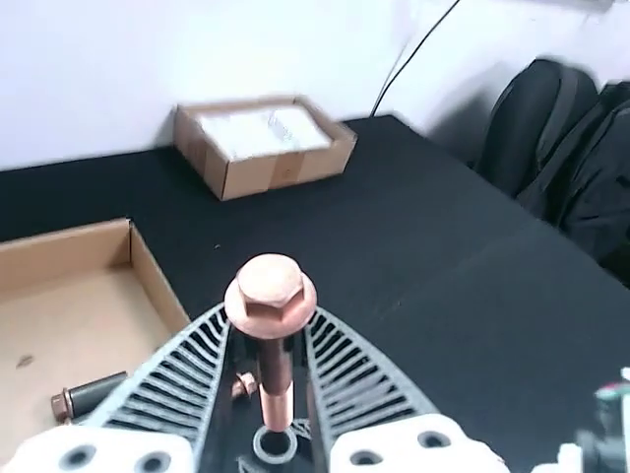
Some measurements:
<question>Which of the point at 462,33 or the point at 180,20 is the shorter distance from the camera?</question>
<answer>the point at 180,20</answer>
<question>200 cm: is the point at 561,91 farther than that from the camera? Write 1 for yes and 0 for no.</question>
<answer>0</answer>
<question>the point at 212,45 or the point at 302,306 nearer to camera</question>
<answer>the point at 302,306</answer>
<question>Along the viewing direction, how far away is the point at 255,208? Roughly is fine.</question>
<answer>47 cm</answer>
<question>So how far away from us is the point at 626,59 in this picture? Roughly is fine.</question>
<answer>132 cm</answer>
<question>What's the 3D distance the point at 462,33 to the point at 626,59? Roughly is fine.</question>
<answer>94 cm</answer>
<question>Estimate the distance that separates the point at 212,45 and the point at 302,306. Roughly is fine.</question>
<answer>43 cm</answer>
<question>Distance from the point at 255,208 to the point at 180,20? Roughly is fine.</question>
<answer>19 cm</answer>
